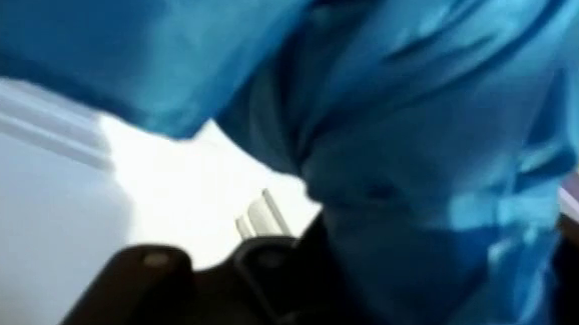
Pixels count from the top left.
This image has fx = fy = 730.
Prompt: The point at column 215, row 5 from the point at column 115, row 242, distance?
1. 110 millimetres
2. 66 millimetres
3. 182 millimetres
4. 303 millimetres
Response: 3

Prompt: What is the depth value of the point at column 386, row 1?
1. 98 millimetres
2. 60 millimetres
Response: 1

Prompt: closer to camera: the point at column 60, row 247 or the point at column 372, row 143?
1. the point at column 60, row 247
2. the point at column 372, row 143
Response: 2

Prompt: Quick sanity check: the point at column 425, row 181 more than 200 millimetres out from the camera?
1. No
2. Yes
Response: 1

